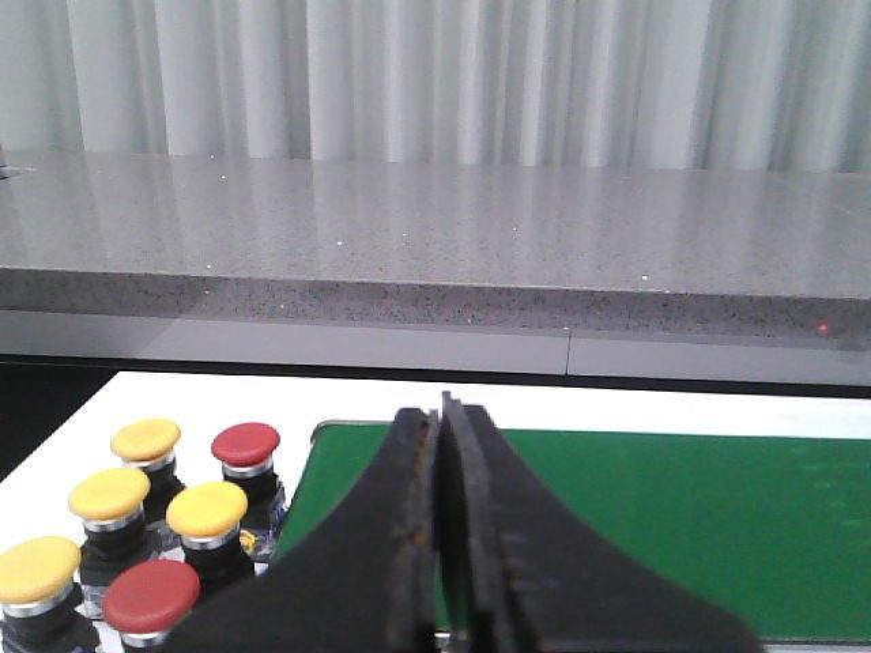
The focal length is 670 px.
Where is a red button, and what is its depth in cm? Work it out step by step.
Location: (155, 592)
Endpoints: (105, 596), (198, 596)
Size in the image = 198 - 105 = 93 px
Physical size ≈ 3.7 cm
Depth = focal length × physical size / size in the image = 670 × 3.7 / 93 = 26.7 cm
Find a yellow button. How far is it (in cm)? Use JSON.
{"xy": [37, 567], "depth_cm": 29.3}
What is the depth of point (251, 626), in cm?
5.5
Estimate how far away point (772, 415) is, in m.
0.561
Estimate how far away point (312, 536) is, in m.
0.075
